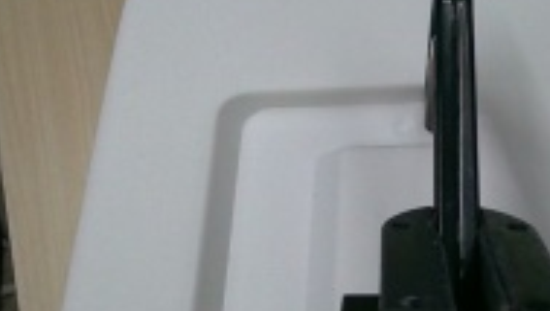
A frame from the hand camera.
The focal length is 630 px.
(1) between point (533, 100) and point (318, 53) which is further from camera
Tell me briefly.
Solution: I'd go with point (318, 53).
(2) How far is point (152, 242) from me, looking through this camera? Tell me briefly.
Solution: I'd say 14.4 cm.
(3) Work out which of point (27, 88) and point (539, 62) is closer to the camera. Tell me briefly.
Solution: It looks like point (539, 62) is nearer.
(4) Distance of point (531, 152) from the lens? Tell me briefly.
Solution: 12.7 cm, roughly.
